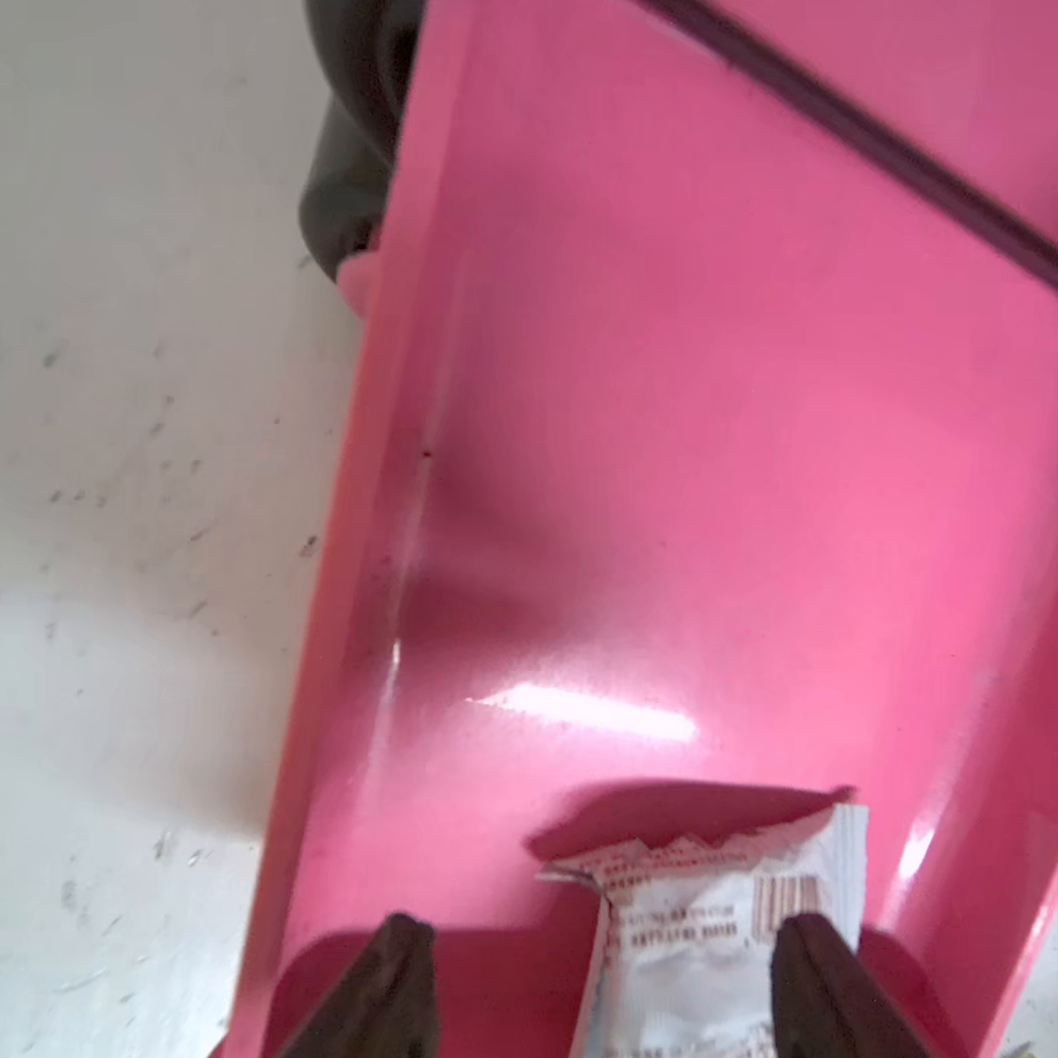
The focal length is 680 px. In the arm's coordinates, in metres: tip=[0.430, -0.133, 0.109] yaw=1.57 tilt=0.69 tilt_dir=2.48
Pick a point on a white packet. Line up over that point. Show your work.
White packet: pixel (676, 1014)
Where the gripper would land: (505, 842)
Gap right in the image: about 0.026 m
Gap up in the image: about -0.027 m
Image right, in the arm's axes = (cos(yaw), sin(yaw)) = (cos(1.57), sin(1.57)) = (0.001, 1.000)
Image up, in the arm's axes = (-sin(yaw), cos(yaw)) = (-1.000, 0.001)
Move = gap right * image right + gap up * image up = 0.026 * (0.001, 1.000) + (-0.027) * (-1.000, 0.001) = (0.027, 0.026) m
New position = tip + move = (0.430, -0.133) + (0.027, 0.026) = (0.457, -0.107) m
Length of the move = sqrt(0.027^2 + 0.026^2) = 0.037 m
Lined up already (within 0.02 m)? 0.037 >= 0.02, so no
